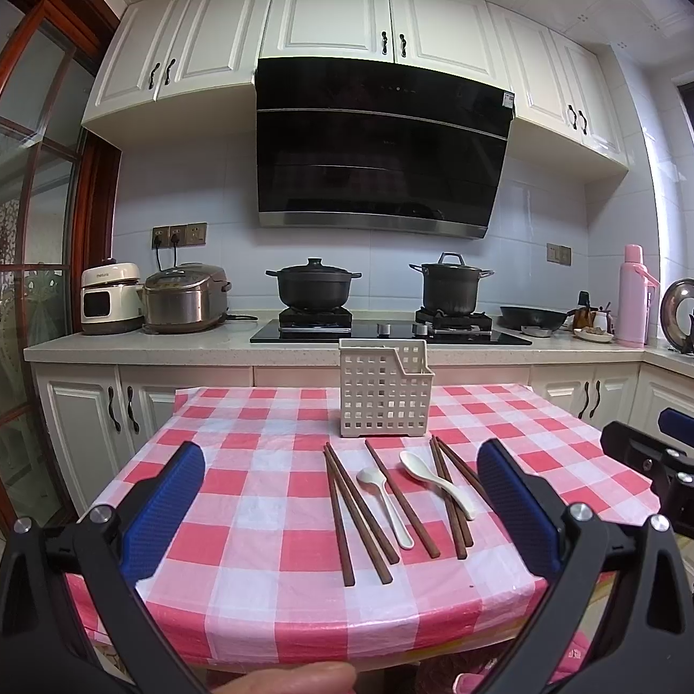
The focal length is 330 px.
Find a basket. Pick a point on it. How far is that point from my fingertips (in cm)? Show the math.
Where the fingertips would meet: pixel (341, 437), depth ≈ 13.1 cm
Basket: pixel (385, 377), depth ≈ 49.3 cm
Ahead = object depth - fingertip depth = 49.3 - 13.1 = 36.2 cm
Right of the fingertips ≈ 6.6 cm
Down from the fingertips ≈ 0.4 cm
Straight-line distance = sqrt(ahead^2 + right^2 + down^2) = sqrt(36.2^2 + 6.6^2 + 0.4^2) = 36.8 cm
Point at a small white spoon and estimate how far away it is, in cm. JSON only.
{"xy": [412, 461], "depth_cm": 41.3}
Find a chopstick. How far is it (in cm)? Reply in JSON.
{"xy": [421, 531], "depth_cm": 29.2}
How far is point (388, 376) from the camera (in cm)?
49.3
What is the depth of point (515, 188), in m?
1.263
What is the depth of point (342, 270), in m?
0.984
